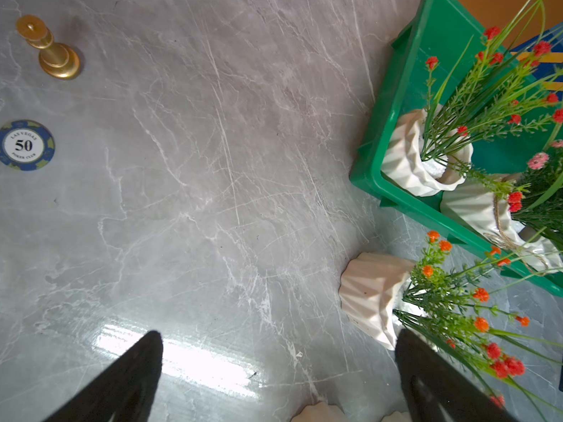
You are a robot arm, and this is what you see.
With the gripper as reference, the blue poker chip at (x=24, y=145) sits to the left.
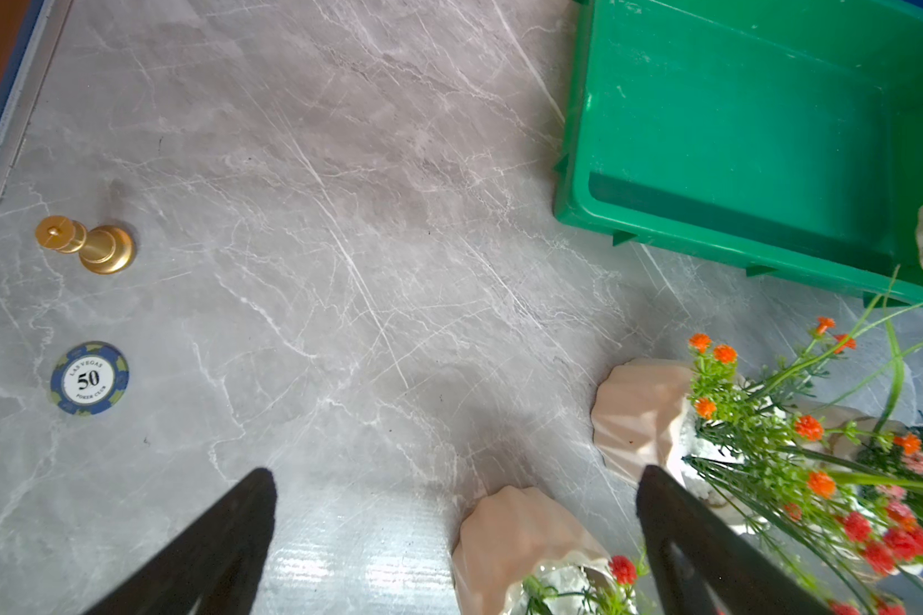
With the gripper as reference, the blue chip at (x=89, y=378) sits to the left.
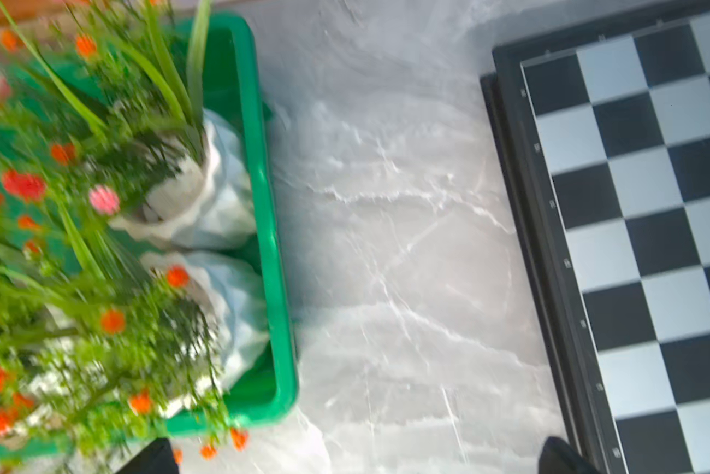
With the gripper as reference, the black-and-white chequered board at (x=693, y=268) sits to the right.
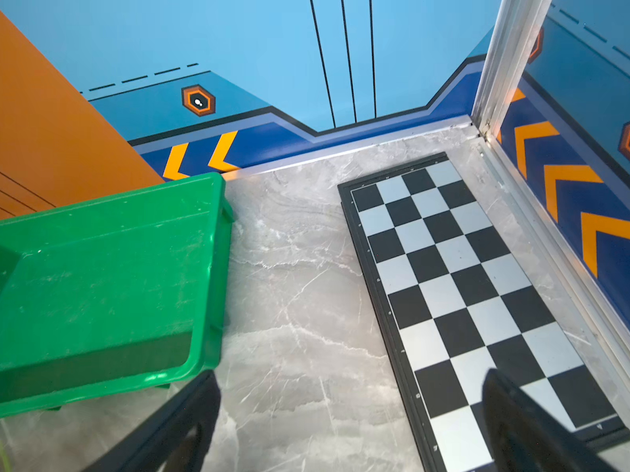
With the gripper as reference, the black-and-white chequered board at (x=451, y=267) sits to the right.
